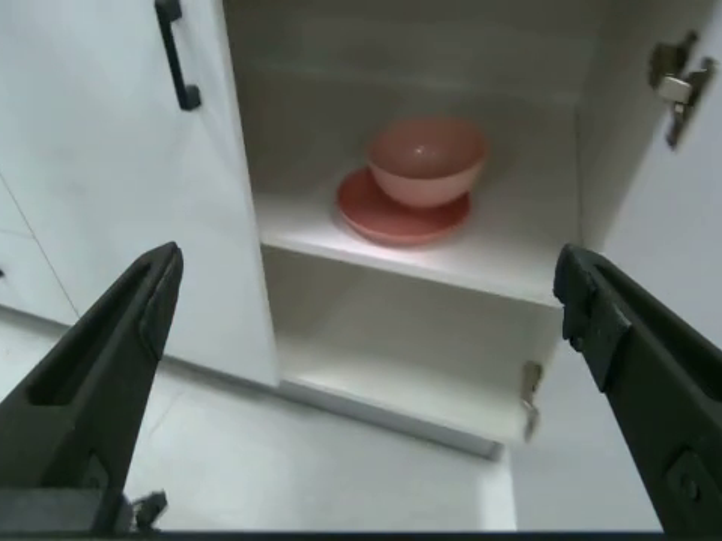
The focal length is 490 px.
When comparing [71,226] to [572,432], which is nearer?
[572,432]

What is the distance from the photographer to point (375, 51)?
942mm

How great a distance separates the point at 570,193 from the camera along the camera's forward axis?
0.674m

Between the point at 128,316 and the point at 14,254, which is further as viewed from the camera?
the point at 14,254

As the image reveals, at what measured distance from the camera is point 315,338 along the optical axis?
0.851 m

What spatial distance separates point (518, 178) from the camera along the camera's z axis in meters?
0.703

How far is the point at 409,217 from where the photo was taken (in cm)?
60.8

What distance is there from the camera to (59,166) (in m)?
0.617

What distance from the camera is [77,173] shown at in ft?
2.021

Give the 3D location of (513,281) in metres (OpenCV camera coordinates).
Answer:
(0.166, 0.013, 0.549)

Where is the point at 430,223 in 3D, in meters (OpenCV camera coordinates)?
(0.083, -0.056, 0.598)

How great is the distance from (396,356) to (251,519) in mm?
338

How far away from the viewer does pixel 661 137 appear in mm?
390

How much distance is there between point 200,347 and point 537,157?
1.991ft

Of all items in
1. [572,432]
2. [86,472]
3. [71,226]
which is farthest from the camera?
[71,226]

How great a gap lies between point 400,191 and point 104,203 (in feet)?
1.276

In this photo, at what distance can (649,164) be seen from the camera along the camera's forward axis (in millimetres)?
405

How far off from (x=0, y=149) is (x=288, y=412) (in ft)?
1.968

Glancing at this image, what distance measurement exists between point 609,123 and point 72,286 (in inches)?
32.45

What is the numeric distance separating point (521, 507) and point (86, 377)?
0.667 meters

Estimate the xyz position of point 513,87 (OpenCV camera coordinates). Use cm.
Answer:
(28.1, -33.8, 92.6)

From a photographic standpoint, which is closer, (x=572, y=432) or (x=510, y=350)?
(x=572, y=432)

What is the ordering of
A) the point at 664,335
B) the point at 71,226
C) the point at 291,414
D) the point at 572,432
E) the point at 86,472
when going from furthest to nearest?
the point at 291,414 > the point at 71,226 > the point at 572,432 > the point at 664,335 > the point at 86,472
